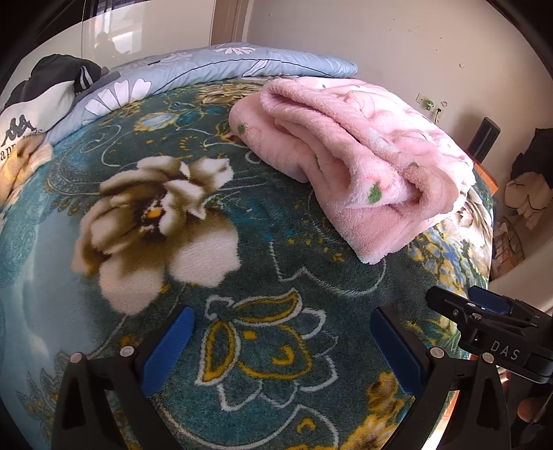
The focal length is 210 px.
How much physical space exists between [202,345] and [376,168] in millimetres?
133

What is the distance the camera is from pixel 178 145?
201 mm

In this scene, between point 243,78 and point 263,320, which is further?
point 243,78

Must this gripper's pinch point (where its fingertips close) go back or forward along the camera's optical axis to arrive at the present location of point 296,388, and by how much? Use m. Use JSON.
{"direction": "back", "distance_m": 0.034}

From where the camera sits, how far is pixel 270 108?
15.6cm

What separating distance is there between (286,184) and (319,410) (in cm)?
17.2

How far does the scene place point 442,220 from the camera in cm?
20.8

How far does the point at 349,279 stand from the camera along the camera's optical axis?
0.452 feet

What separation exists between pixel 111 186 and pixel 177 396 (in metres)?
0.19

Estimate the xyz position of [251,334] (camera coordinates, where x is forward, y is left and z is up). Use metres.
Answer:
(0.109, 0.016, -0.050)

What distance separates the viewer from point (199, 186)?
16.7 centimetres

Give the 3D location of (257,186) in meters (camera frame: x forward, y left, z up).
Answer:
(0.176, 0.020, 0.049)

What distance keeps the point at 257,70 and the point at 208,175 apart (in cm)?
44.8

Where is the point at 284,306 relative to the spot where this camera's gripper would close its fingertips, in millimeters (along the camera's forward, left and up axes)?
(-9, -3, -3)

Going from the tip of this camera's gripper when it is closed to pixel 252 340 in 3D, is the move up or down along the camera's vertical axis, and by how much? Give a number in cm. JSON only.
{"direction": "down", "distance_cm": 1.9}

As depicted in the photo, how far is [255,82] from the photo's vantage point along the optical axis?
39.2cm

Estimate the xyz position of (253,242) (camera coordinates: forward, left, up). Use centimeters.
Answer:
(14.3, 1.8, 0.1)

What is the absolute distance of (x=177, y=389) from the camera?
0.08m

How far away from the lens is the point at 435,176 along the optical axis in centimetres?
10.2

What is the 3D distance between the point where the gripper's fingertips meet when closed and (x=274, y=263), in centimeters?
2.3

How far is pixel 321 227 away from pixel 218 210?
8.0 cm

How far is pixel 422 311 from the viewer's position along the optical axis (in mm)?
135

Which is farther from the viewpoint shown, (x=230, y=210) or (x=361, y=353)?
(x=230, y=210)

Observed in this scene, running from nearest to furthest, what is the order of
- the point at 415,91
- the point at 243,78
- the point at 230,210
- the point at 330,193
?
the point at 330,193
the point at 230,210
the point at 243,78
the point at 415,91

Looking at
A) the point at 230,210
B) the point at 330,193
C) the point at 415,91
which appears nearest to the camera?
the point at 330,193

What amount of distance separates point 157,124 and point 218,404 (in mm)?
329
